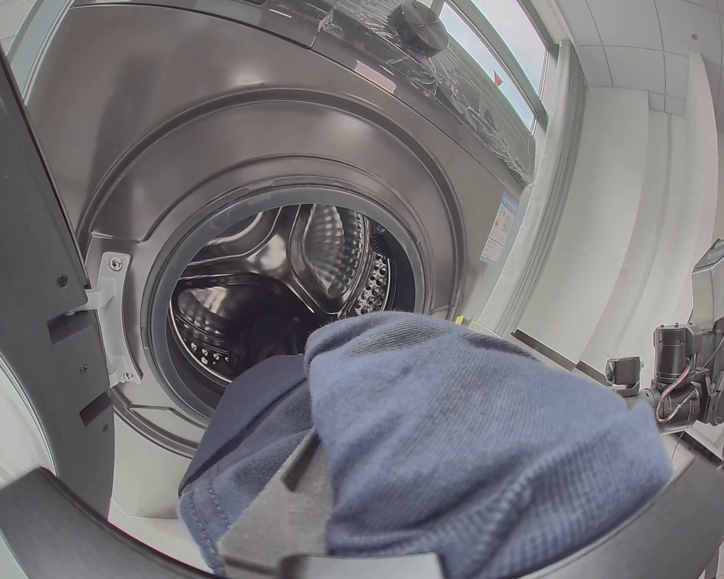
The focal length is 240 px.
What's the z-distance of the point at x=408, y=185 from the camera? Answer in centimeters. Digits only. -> 22.6
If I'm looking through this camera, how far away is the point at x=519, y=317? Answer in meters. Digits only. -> 1.997
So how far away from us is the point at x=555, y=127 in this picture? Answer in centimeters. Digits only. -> 132.5
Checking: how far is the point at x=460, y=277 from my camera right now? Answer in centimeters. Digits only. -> 32.8
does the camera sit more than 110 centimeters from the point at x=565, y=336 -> yes
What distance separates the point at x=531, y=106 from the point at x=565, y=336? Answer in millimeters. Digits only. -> 2045
